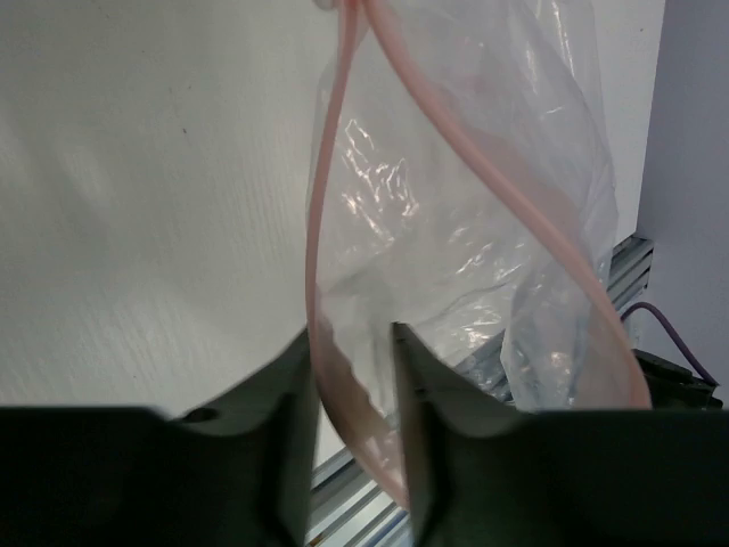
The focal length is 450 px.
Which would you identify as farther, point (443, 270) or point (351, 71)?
point (443, 270)

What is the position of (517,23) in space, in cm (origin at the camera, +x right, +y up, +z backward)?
(10.9, 18.4, -31.8)

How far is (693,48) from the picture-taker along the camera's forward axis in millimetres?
557

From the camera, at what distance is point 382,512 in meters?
0.344

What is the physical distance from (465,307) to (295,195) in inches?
6.83

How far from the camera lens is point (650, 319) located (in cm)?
71.1

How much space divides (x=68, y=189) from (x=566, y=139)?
391 mm

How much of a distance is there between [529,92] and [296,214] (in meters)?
0.231

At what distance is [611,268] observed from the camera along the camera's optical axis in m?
0.594

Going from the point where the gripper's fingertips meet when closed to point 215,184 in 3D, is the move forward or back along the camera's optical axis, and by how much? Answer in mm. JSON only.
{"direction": "forward", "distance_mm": 49}

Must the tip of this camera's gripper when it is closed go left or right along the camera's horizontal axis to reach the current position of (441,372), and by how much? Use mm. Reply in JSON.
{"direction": "right", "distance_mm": 19}

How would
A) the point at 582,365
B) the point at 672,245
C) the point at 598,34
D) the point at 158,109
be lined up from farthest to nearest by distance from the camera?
1. the point at 672,245
2. the point at 582,365
3. the point at 598,34
4. the point at 158,109

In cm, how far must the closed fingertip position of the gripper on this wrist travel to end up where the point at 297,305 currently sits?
10.3

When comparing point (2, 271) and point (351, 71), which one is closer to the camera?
point (2, 271)

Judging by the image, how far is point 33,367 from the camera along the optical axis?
0.167 metres

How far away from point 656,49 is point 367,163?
45.9cm

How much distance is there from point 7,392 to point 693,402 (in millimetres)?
472

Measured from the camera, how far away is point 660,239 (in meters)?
0.664

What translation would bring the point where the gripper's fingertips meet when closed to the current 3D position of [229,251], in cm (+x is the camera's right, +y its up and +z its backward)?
(-6.3, 3.2, -6.1)

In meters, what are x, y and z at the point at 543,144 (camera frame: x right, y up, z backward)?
(0.152, 0.114, -0.378)

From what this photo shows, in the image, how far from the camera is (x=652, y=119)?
616 mm

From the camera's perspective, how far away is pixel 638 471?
0.031 metres

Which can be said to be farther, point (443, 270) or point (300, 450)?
point (443, 270)

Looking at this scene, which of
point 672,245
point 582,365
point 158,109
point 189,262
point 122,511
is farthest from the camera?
point 672,245

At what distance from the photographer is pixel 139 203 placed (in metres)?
0.179

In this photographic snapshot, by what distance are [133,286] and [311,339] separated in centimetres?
10.2

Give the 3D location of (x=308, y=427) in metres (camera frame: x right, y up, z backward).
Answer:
(-0.013, -0.033, -0.099)
